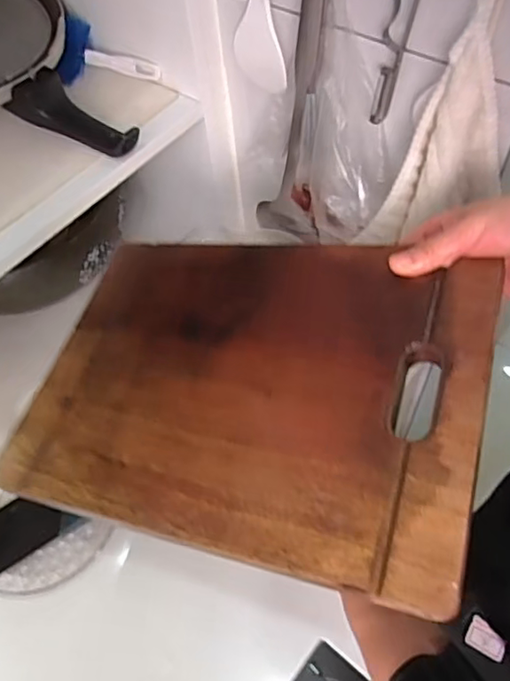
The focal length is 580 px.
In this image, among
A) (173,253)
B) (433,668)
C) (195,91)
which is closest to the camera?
(433,668)

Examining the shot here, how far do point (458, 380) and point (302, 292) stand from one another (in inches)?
5.59

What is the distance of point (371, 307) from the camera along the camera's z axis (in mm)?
435

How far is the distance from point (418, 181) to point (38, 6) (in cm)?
49.7

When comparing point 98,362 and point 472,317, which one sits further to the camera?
point 98,362

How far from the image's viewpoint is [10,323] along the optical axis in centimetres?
81.8

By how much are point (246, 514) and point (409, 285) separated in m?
0.203

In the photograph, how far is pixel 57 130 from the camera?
599 millimetres

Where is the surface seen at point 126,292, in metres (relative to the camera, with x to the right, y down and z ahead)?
(-0.120, -0.045, 0.540)

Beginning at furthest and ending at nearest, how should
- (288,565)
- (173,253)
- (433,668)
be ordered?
1. (173,253)
2. (433,668)
3. (288,565)

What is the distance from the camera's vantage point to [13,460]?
1.556 ft

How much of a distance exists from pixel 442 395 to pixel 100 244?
51.8 cm

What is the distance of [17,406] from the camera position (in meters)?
0.765

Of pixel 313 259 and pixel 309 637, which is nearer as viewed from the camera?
pixel 313 259

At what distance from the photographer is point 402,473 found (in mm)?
359

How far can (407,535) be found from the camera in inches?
13.36

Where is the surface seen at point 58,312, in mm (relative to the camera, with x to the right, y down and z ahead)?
(-277, -40, 815)

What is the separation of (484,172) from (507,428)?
4.276 feet

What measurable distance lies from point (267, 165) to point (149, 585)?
0.482 meters

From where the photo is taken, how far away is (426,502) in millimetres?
346

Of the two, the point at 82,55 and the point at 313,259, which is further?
the point at 82,55

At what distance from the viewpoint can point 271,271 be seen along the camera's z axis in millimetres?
487

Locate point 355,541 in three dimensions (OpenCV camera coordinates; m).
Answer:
(0.059, 0.117, 0.347)
